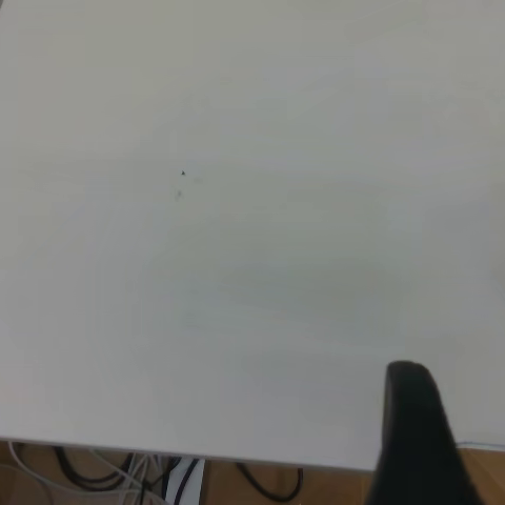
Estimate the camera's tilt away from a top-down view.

26°.

